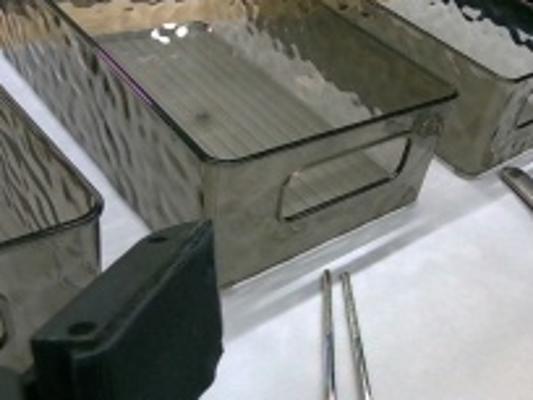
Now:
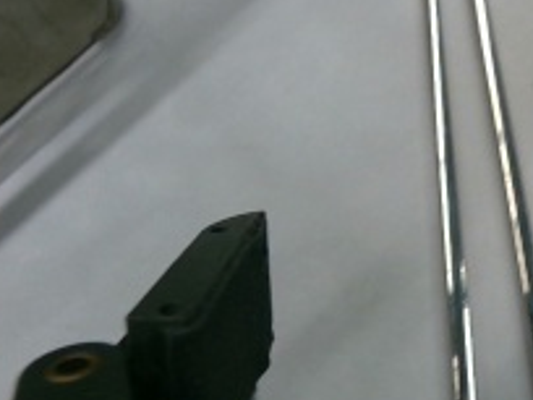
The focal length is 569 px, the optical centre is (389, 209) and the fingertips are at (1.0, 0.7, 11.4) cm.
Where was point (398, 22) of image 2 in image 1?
[306, 379]
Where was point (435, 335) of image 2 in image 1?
out of view
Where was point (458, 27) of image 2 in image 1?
[348, 386]
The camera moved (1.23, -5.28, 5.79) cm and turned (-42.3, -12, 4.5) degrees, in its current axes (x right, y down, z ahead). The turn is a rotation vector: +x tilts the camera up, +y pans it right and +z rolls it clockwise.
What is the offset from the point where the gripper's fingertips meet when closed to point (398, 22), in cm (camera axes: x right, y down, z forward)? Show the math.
Same point in image 1: (306, 379)
Lens distortion: small
With the camera's turn undone = (306, 379) rotated by (42.3, 12, -4.5) degrees = (426, -64)
Parallax in y = -64 - 22 = -86 px
Pixels from centre = -64 - 209 = -273 px
Depth = (focal length * move down - pixels from centre * move ahead) / parallax = (569 * (-5.28) - (-273) * 5.79) / (-86) = (-3004.32 - (-1580.67)) / (-86) = -1423.65 / (-86) = 16.6 cm
Right of the camera = (x - centre x) * depth / focal length = (398 - 389) * 16.6 / 569 = 0.3 cm
Down from the camera = (y - centre y) * depth / focal length = (22 - 209) * 16.6 / 569 = -5.5 cm
Offset = (right, down, depth) - fingertips = (0.3, -5.5, 16.6) - (1.0, 0.7, 11.4) = (-0.7, -6.2, 5.2) cm
Between the fingers? no
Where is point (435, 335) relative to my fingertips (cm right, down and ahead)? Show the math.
Same point in image 1: out of view, so can't triangulate
Depth ≈ 15.9 cm
Right of the camera = (x - centre x) * depth / focal length = (435 - 389) * 15.9 / 569 = 1.3 cm
Down from the camera = (y - centre y) * depth / focal length = (335 - 209) * 15.9 / 569 = 3.5 cm
Offset = (right, down, depth) - fingertips = (1.3, 3.5, 15.9) - (1.0, 0.7, 11.4) = (0.3, 2.8, 4.5) cm
Between the fingers? no
